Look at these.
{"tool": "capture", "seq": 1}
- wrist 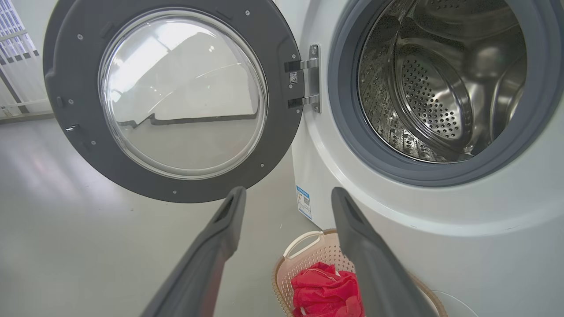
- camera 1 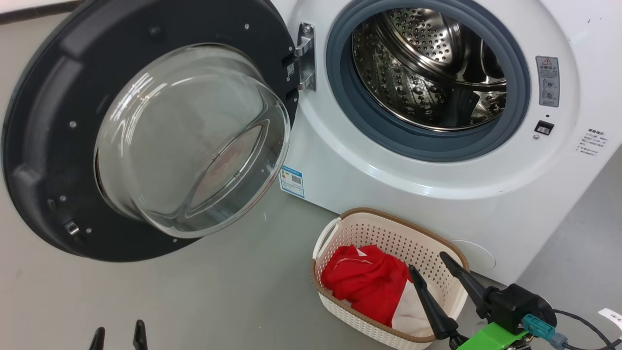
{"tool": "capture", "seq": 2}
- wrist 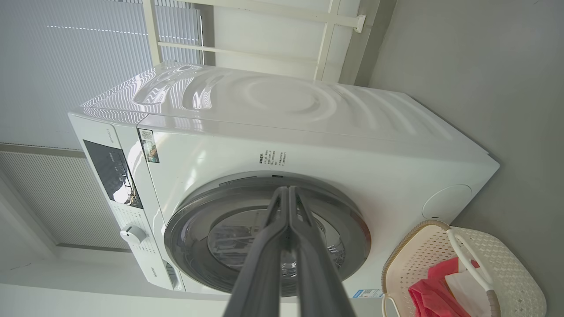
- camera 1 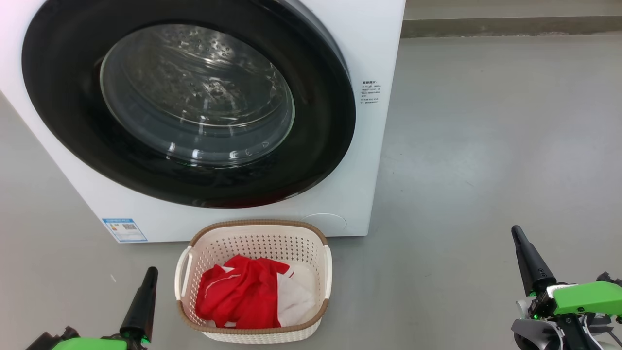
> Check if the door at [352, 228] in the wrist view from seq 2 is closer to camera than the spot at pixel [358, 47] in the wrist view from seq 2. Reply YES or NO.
YES
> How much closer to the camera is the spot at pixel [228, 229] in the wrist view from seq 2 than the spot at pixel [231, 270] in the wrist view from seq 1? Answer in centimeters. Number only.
8.7
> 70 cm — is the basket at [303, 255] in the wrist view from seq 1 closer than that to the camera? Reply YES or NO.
YES
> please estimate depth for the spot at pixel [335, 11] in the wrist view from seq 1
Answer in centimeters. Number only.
38.2
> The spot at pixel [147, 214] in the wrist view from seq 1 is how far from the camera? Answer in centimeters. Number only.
89.2
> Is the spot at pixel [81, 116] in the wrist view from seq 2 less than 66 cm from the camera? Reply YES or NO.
YES
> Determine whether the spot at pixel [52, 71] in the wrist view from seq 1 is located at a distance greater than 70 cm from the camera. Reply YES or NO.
NO
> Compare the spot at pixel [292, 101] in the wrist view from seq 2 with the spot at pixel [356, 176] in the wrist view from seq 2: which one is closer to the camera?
spot at pixel [356, 176] in the wrist view from seq 2
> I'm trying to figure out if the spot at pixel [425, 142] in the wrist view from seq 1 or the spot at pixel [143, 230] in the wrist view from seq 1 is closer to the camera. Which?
spot at pixel [425, 142] in the wrist view from seq 1
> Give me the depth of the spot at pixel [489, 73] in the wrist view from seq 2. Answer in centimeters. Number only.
47.5
